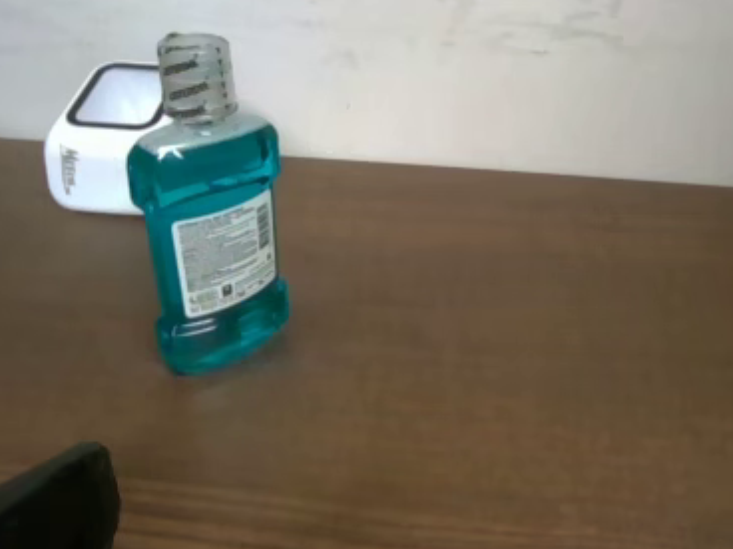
Would you say the point at <520, 293> or the point at <172, 106> is farther from the camera? Reply in plain English.
Answer:
The point at <520, 293> is further.
Which is farther away in this picture, the point at <389, 108> or the point at <10, 233>? Reply in plain English.
Answer:
I think the point at <389, 108>.
Estimate how far from the lens the point at <182, 315> is. Reply in plain English.
Answer:
34.8 cm, roughly.
Estimate depth: the point at <355, 402>. Reply in plain English.
Answer:
It's about 35.0 cm away.
Estimate the camera's range to the point at <610, 357>. Reply in plain English.
Answer:
The camera is 38.2 cm from the point at <610, 357>.
Between the point at <172, 106> and the point at <182, 315>, what's the distance? Reply in plain English.
Answer:
My estimate is 10.8 cm.
Please determine how far apart the point at <610, 357> and the point at <389, 108> are. Reply in plain English.
Answer:
33.4 cm
